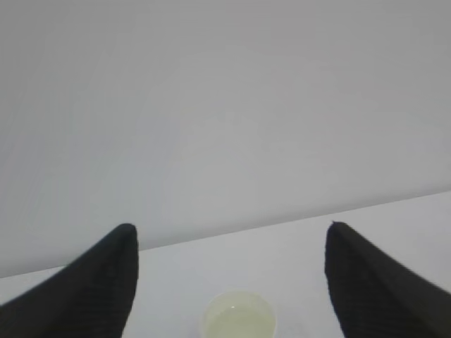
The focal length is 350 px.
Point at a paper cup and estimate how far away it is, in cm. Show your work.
Position in the image: (239, 315)
Opposite edges: (204, 315), (274, 315)
Size in pixels = 274 - 204 = 70 px
Real size ≈ 6.5 cm
Distance = focal length * real size / size in pixels = 350 * 6.5 / 70 = 32.5 cm
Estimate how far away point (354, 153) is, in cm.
57.6
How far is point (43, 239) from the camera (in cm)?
51.4
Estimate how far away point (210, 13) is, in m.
0.422
